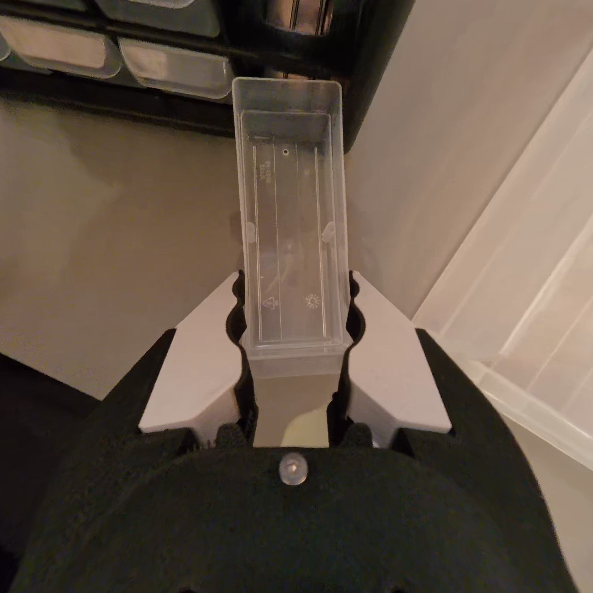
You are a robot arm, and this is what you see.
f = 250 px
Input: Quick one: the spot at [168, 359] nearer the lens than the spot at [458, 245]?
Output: yep
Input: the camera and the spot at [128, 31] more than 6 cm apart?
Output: yep
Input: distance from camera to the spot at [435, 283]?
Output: 19.4 cm
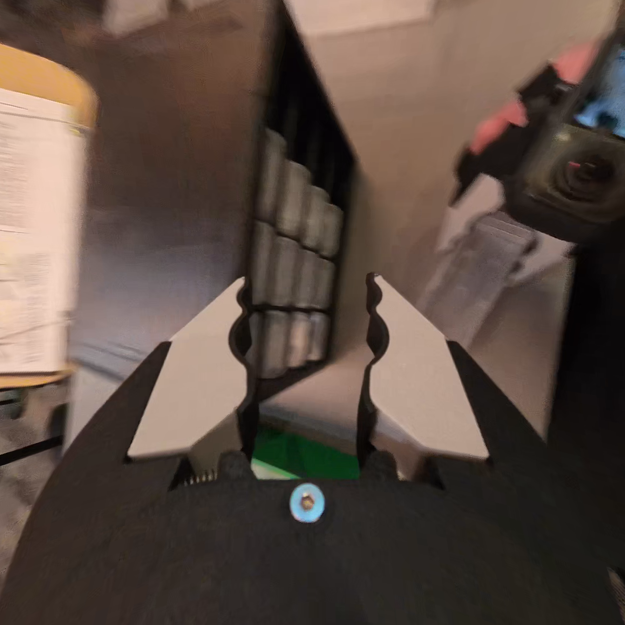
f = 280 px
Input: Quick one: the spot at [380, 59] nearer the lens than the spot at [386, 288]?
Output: nope
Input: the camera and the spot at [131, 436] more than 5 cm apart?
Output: yep
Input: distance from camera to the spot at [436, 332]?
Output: 9.5 cm
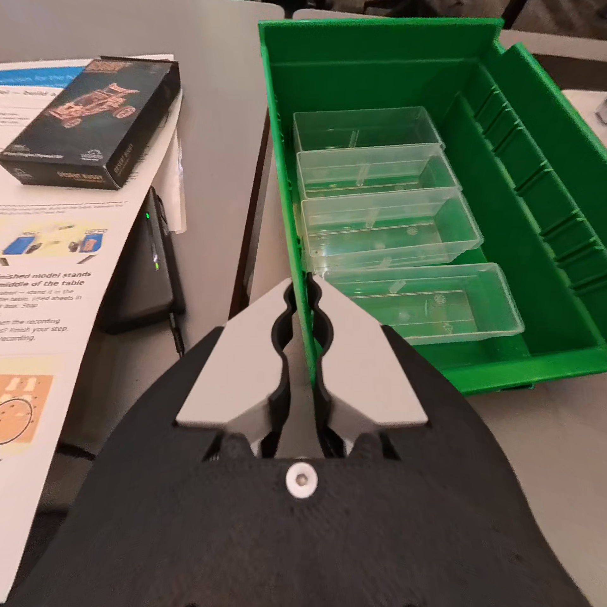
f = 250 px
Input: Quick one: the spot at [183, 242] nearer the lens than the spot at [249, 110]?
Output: yep
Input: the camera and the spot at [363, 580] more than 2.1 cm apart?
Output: yep
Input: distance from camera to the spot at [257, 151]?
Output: 28.3 cm
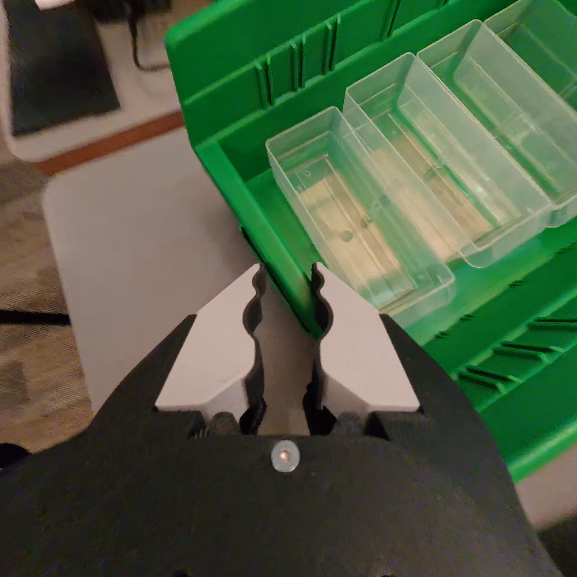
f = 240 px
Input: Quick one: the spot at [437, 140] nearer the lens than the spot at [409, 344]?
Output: nope
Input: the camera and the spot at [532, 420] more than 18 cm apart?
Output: nope
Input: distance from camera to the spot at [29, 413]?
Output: 83.7 cm
